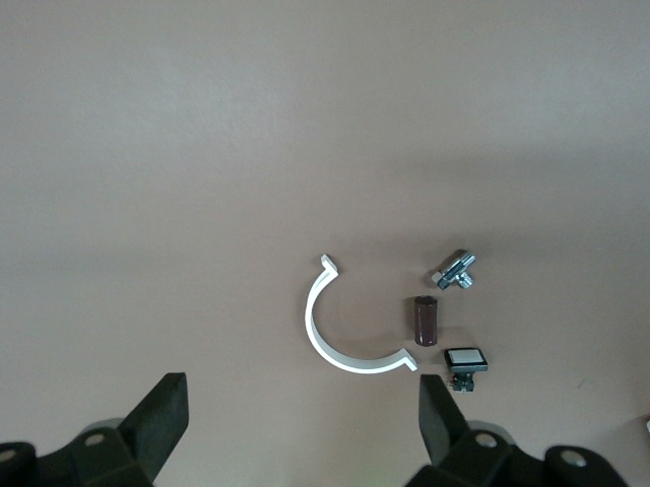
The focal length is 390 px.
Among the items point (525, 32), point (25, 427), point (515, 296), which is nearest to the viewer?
point (525, 32)

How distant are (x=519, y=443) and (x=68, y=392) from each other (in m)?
0.680

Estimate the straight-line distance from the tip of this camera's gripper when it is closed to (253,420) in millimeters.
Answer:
477

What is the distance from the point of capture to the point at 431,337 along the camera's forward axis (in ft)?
1.689

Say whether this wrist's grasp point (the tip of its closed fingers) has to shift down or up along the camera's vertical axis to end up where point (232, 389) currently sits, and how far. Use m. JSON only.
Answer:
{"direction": "down", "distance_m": 0.144}

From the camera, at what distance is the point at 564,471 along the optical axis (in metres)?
0.092

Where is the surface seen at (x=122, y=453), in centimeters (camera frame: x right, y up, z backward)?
(-5.2, -5.2, -9.9)

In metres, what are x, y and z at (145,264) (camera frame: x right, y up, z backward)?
(-0.242, -0.022, -0.521)

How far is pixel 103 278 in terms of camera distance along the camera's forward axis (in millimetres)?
528

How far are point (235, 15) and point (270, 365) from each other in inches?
17.53

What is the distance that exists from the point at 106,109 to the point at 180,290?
0.794 feet

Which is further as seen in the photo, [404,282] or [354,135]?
[404,282]

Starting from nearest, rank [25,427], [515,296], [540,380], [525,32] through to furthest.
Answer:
[525,32] < [515,296] < [540,380] < [25,427]

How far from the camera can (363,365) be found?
0.541 m

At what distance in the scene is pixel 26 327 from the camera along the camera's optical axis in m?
0.552

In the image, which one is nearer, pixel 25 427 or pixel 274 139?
pixel 274 139

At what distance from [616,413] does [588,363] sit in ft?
0.324

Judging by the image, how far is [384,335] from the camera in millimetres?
542

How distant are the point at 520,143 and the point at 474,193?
0.253 ft

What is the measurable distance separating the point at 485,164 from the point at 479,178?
1.7cm

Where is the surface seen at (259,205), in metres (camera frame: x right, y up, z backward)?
(-0.086, 0.053, -0.495)

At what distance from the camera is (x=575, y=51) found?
437mm

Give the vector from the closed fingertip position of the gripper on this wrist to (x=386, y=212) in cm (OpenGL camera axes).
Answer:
(8.3, 10.7, -33.0)

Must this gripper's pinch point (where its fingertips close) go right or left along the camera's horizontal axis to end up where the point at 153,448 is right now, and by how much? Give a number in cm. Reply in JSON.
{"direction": "left", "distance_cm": 4.5}

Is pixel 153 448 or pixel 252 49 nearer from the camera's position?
pixel 153 448

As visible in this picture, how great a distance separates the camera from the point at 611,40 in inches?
17.04

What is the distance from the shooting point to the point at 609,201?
0.483 m
